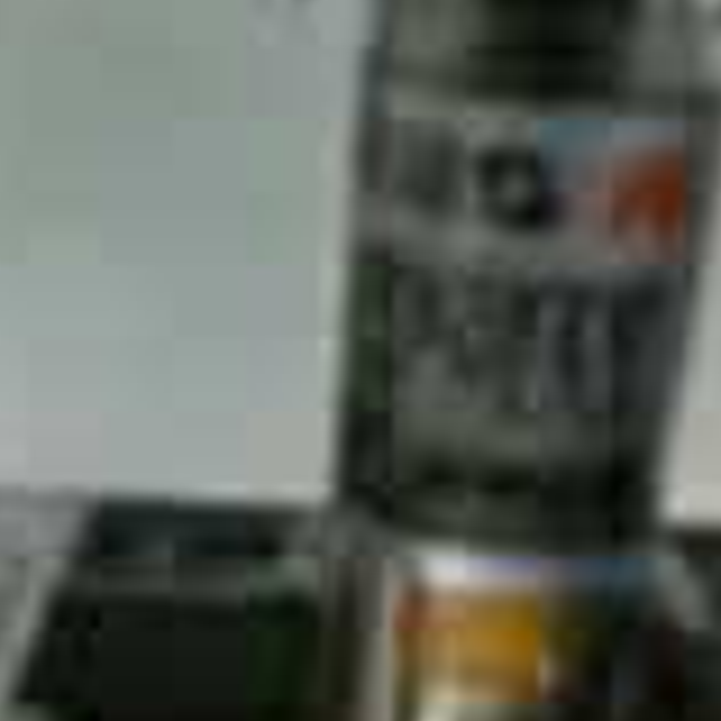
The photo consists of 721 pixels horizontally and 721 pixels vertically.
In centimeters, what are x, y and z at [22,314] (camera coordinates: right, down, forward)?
(-5.7, -0.8, 23.5)

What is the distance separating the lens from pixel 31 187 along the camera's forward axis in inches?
8.90

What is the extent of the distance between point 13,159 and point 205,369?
46mm

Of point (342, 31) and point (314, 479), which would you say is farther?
point (314, 479)

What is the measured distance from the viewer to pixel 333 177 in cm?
22.3

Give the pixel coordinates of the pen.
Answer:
(515, 397)

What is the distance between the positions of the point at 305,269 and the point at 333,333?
0.041 ft

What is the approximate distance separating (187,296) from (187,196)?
17 mm

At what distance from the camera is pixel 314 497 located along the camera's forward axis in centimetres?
24.8

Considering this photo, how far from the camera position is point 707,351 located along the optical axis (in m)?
0.231

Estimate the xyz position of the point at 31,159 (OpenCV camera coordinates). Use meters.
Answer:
(-0.052, -0.032, 0.224)

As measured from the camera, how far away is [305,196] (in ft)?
0.735

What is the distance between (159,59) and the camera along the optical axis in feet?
0.710

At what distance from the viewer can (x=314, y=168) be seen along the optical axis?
0.222 meters

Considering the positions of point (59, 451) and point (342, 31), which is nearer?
point (342, 31)

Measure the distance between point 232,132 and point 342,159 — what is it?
0.058 feet

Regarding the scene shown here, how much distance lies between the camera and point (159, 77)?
0.218 m
